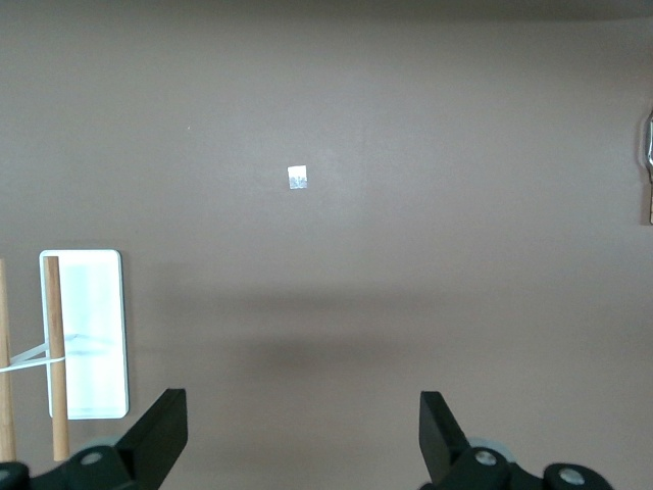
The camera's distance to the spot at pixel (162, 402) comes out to 136 mm.
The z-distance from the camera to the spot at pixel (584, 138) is 562 mm.
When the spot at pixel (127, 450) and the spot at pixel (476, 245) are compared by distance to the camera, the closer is the spot at pixel (127, 450).
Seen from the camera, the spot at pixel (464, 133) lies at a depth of 555 mm.
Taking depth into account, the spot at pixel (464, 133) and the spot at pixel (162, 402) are 533 mm apart.
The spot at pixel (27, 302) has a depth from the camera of 550 mm.
